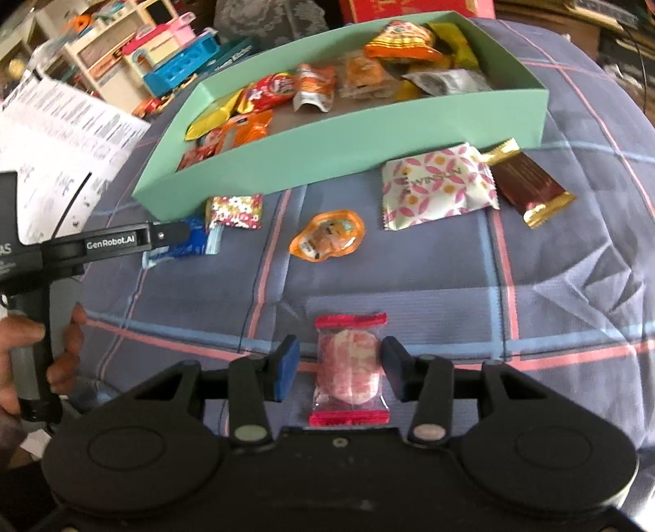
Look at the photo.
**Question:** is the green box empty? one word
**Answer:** No

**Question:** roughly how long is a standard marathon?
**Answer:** About 42.2 km

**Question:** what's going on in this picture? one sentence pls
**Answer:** A black two-jaw gripper is positioned at a wrapped pink candy on a plaid tablecloth, with more candies scattered around and in a green box.

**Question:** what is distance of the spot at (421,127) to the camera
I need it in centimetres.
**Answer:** 19.8cm

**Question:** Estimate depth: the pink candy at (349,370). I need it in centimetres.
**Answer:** 13.4cm

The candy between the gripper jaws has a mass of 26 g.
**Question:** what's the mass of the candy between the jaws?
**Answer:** The candy between the jaws has a mass of 26 g.

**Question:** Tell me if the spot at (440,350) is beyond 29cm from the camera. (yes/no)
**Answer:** no

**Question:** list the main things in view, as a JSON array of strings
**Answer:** ["black gripper", "wrapped candies", "green box", "plaid tablecloth", "printed paper", "hand", "blue toy bin"]

